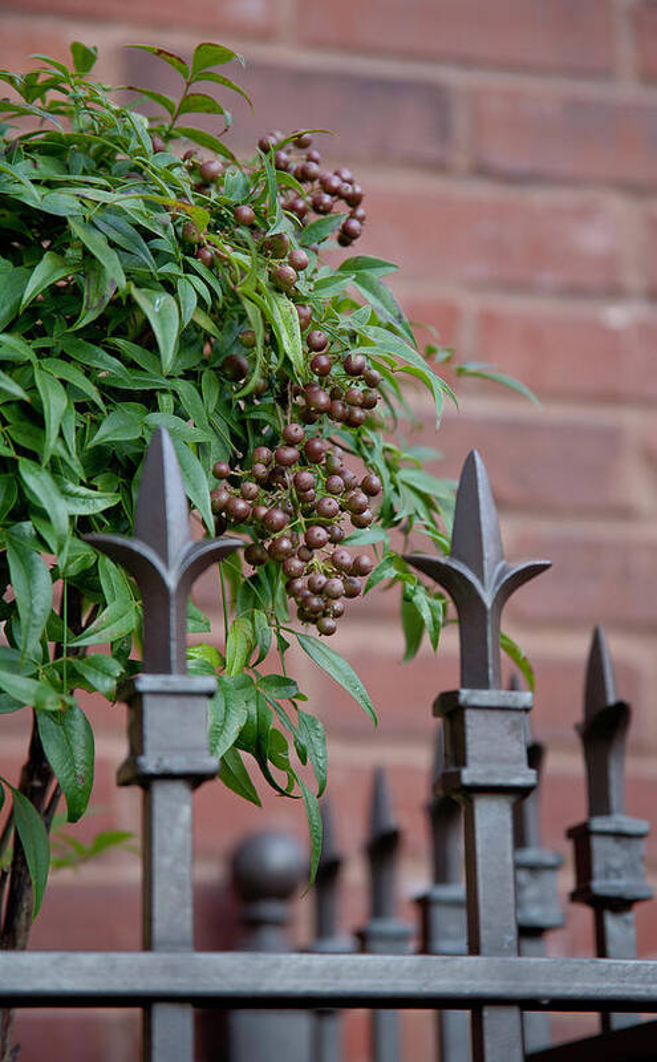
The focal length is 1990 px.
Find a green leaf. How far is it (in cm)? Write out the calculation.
Position in the image: (32, 843)
Edge pixels: (3, 779), (37, 913)
Size in the image = sqrt((37 - 3)^2 + (913 - 779)^2) = 138 px
Physical size ≈ 4.6 cm
Depth = focal length * physical size / size in the image = 1990 * 4.6 / 138 = 66.3 cm
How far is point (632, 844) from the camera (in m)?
0.87
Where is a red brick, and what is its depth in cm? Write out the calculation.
Position in the image: (332, 109)
Edge pixels: (128, 75), (451, 130)
Size in the image = sqrt((451 - 128)^2 + (130 - 75)^2) = 328 px
Physical size ≈ 23.2 cm
Depth = focal length * physical size / size in the image = 1990 * 23.2 / 328 = 140.8 cm
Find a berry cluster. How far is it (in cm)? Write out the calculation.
Position in the image: (301, 518)
Edge pixels: (267, 446), (341, 613)
Size in the image = sqrt((341 - 267)^2 + (613 - 446)^2) = 183 px
Physical size ≈ 6.3 cm
Depth = focal length * physical size / size in the image = 1990 * 6.3 / 183 = 68.5 cm
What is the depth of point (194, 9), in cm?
138.3
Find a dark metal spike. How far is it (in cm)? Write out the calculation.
Position in the image: (162, 558)
Edge pixels: (159, 428), (167, 672)
Size in the image = sqrt((167 - 159)^2 + (672 - 428)^2) = 244 px
Physical size ≈ 8.1 cm
Depth = focal length * physical size / size in the image = 1990 * 8.1 / 244 = 66.1 cm
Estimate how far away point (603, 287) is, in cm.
144.9
